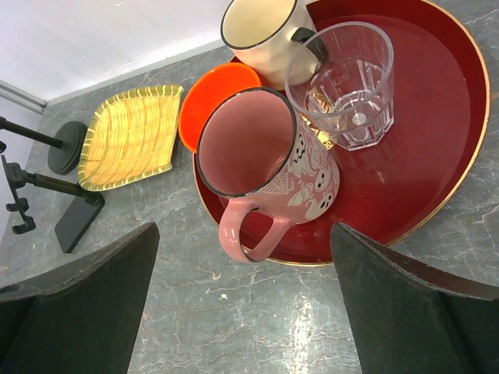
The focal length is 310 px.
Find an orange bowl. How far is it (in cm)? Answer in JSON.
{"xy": [229, 78], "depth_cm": 34.9}
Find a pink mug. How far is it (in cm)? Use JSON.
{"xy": [260, 159], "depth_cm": 29.3}
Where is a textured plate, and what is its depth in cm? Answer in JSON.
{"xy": [127, 149], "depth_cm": 49.6}
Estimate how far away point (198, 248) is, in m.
0.372
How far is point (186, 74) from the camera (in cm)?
48.2
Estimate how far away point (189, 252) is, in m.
0.377
